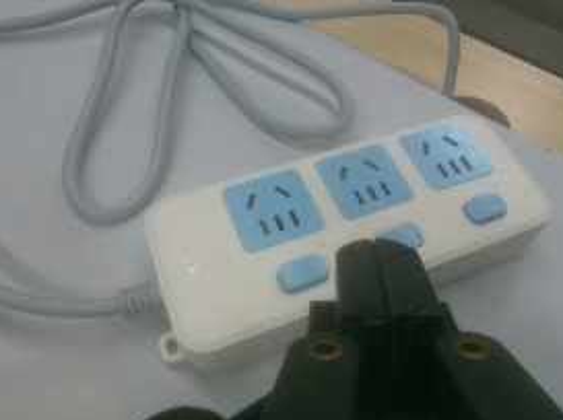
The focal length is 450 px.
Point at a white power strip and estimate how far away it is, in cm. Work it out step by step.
Location: (429, 188)
Opposite edges: (163, 293), (532, 183)
Apparent size = √((532 - 163)² + (293 - 183)²) = 385 px
Physical size ≈ 16.2 cm
Distance from the camera = focal length × physical size / apparent size = 450 × 16.2 / 385 = 18.9 cm
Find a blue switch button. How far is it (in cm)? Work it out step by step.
Location: (302, 272)
Opposite edges: (279, 281), (325, 266)
Apparent size = √((325 - 279)² + (281 - 266)²) = 48 px
Physical size ≈ 1.8 cm
Distance from the camera = focal length × physical size / apparent size = 450 × 1.8 / 48 = 16.9 cm
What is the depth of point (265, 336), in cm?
16.2
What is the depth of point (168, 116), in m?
0.232
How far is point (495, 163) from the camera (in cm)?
20.6
